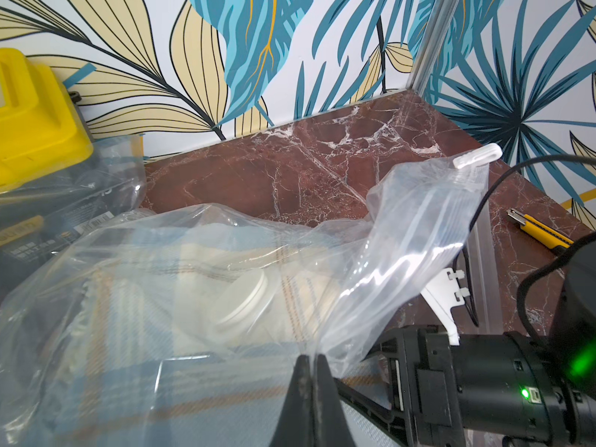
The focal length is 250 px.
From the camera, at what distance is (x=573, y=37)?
39.0 cm

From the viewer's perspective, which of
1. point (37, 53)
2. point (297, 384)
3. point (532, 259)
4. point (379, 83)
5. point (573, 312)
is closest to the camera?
point (297, 384)

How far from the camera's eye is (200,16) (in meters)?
0.378

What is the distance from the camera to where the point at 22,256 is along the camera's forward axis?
310 millimetres

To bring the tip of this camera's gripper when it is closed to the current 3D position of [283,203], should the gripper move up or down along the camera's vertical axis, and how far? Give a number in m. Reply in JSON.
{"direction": "up", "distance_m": 0.081}

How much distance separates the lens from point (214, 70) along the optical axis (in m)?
0.437

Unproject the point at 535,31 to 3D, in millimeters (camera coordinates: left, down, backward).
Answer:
(-432, -327, -430)

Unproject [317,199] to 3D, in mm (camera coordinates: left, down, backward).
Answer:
(-35, -39, -427)

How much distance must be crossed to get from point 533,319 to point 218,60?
601mm

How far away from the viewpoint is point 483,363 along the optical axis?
0.160 meters

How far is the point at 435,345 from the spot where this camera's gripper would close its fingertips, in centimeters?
10.7

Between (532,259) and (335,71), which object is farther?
(335,71)

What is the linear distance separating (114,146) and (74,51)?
0.136 meters

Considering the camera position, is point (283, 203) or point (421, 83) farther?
point (421, 83)

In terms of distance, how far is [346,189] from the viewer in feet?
1.448

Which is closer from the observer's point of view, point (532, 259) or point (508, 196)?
point (532, 259)

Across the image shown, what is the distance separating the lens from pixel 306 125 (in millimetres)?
537

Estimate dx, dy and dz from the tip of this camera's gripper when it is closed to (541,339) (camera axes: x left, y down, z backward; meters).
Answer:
(-0.163, 0.026, -0.069)

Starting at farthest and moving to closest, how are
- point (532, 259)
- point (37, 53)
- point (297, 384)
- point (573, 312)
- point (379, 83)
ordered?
point (379, 83), point (532, 259), point (37, 53), point (573, 312), point (297, 384)

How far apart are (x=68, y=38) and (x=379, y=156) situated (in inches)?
19.41

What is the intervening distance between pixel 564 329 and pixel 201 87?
52.2 cm

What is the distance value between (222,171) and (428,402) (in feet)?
1.375

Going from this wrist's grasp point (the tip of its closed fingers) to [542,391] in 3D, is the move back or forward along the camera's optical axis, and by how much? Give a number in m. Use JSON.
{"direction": "forward", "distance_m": 0.046}

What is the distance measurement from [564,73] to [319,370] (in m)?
0.639

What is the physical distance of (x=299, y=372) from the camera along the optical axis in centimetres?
8.2

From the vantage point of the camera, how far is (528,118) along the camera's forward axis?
48.3 centimetres

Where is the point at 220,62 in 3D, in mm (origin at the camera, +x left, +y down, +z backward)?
(131, -258, -432)
